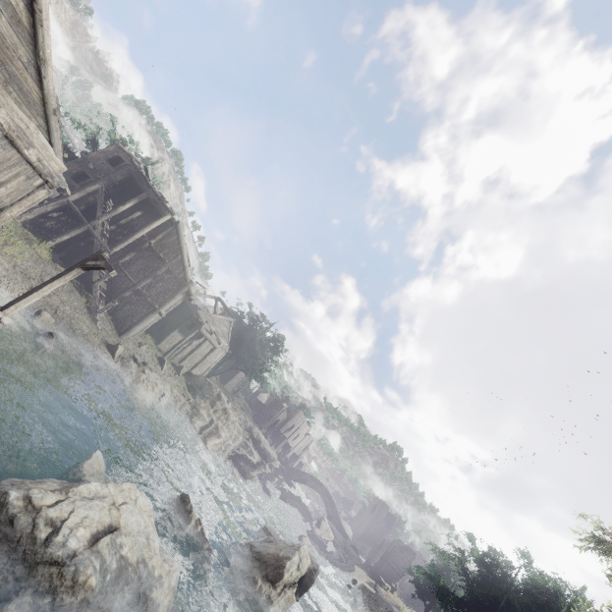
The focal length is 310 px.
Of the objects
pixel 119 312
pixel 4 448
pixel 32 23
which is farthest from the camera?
pixel 119 312

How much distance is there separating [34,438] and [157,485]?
24.3 feet

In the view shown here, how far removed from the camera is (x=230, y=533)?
20.4 meters

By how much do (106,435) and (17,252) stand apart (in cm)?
1190

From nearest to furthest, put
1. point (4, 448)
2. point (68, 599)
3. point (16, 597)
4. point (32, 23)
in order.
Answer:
point (16, 597) < point (68, 599) < point (32, 23) < point (4, 448)

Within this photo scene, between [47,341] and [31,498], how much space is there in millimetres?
10962

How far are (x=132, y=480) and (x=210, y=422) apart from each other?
17.6 m

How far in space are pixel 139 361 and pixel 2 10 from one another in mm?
20905

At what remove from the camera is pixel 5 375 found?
12089mm

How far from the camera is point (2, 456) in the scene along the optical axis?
950cm

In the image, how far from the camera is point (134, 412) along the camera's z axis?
66.1 feet

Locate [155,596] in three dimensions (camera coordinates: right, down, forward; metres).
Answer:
(-4.39, 8.45, 9.09)

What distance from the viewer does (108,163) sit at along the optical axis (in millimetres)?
24196

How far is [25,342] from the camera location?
14577 mm

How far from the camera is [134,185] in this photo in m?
26.5

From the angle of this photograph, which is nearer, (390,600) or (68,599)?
(68,599)

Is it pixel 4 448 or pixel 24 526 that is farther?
pixel 4 448

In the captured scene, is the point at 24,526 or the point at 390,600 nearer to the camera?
the point at 24,526

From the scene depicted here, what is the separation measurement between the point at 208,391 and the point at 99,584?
2712 centimetres

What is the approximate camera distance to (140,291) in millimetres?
25277

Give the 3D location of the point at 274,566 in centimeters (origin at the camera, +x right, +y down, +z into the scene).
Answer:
(-156, 1260, 1516)

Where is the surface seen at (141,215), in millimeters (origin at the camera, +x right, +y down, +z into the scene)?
(-13800, -7572, 26353)

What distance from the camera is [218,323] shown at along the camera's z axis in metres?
38.3
